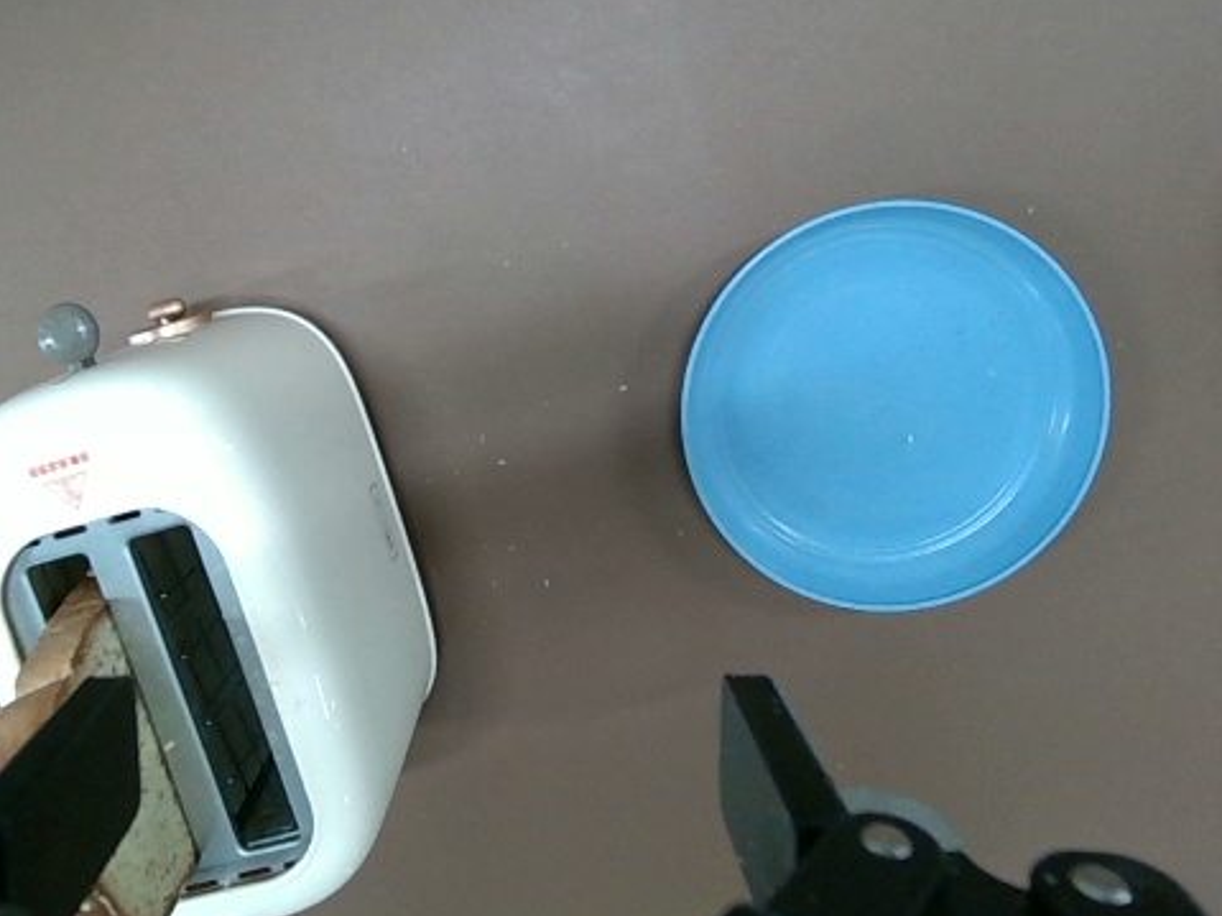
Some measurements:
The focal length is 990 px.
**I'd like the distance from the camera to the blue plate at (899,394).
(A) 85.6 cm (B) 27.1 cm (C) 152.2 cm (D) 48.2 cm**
(D)

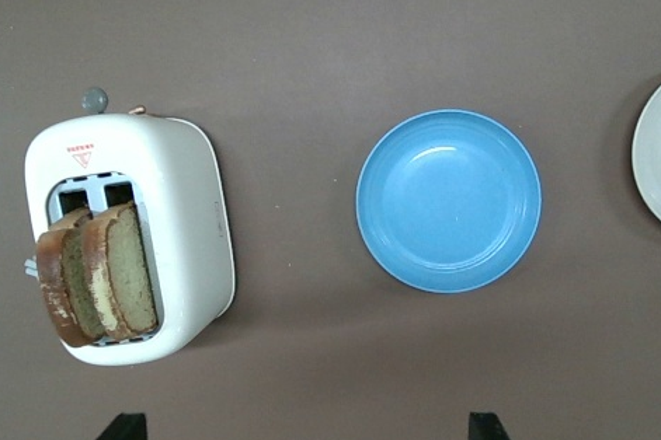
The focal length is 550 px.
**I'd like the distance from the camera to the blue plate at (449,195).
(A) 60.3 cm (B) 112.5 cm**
(A)

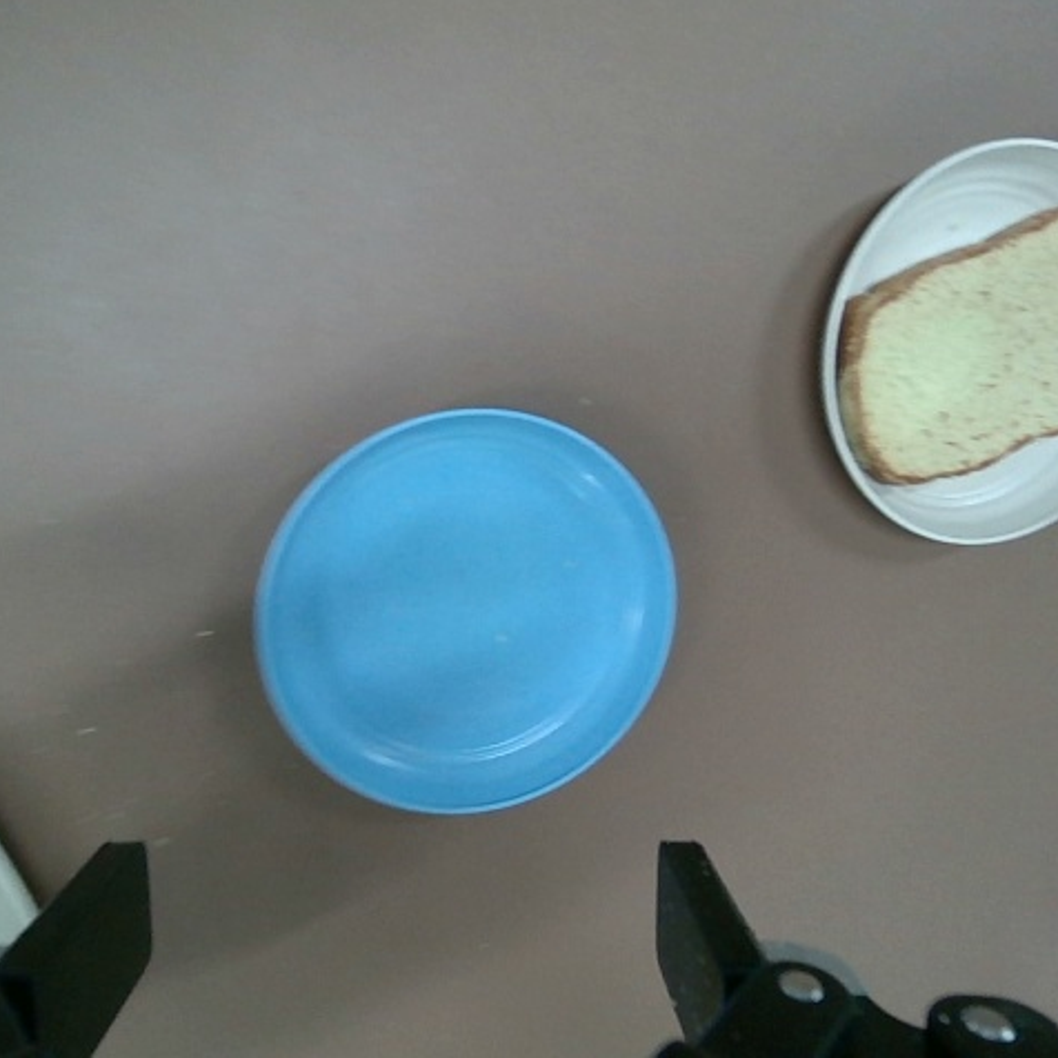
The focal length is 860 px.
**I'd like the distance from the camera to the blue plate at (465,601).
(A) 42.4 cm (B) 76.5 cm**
(A)

